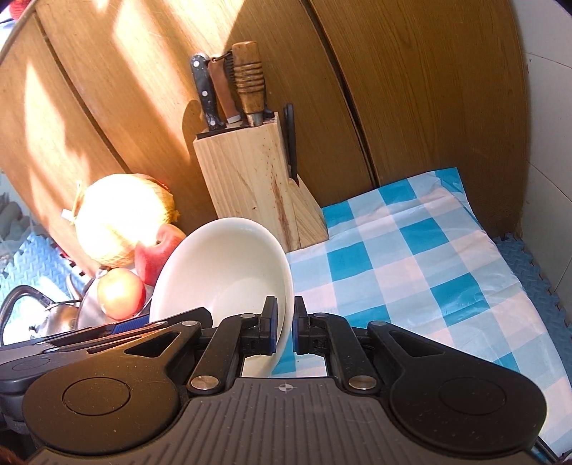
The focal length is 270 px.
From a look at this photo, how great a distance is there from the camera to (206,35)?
0.898 ft

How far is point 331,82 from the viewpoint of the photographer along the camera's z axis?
12.98 inches

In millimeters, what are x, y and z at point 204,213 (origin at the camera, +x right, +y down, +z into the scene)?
(-148, -53, 470)

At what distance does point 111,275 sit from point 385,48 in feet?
1.59

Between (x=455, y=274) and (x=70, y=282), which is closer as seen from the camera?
(x=455, y=274)

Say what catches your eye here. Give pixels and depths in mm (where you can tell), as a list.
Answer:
- worktop (410, 258): 316 mm
- blue foam mat (536, 279)
- white bowl (228, 271): 179 mm

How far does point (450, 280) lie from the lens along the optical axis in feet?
0.88

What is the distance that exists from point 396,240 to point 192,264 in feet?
0.91

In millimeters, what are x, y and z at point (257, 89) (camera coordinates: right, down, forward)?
(-31, -171, 264)

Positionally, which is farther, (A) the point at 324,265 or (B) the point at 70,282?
(B) the point at 70,282

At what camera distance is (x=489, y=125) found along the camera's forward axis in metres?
0.34

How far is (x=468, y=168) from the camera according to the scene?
1.318 ft

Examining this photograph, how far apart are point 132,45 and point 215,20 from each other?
0.424ft

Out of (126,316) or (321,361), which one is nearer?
(321,361)

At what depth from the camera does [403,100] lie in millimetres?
333

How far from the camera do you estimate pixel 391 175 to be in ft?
1.38

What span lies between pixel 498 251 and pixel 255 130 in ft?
1.11

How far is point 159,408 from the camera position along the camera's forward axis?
0.145 ft
